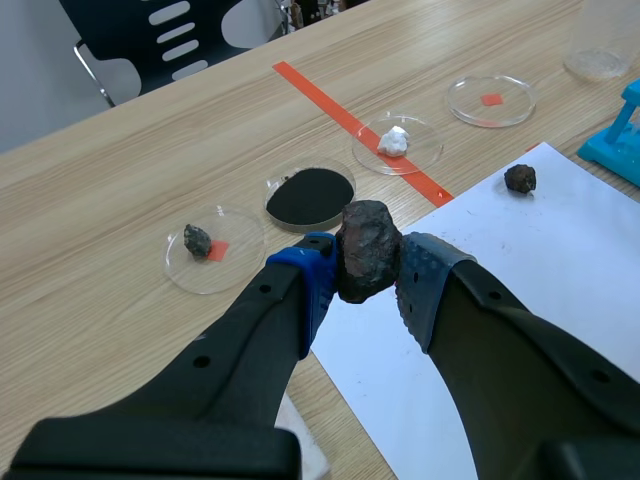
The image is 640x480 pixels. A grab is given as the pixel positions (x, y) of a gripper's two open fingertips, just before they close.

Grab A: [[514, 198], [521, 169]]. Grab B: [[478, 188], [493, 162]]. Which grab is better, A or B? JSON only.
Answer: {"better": "A", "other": "misses"}

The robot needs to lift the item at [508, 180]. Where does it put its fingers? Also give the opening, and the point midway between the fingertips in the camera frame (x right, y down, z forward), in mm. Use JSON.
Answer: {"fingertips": [[494, 173], [541, 197]], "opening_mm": 46, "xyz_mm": [171, -55, 345]}

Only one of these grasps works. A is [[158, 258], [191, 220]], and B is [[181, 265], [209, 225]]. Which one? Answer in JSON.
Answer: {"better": "B", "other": "misses"}

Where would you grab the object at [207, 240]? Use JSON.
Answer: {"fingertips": [[179, 247], [222, 243]]}

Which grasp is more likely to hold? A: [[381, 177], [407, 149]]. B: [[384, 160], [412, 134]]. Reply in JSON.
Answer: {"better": "B", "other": "finger_hits_object"}

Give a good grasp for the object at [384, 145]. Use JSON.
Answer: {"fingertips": [[368, 144], [417, 145]]}

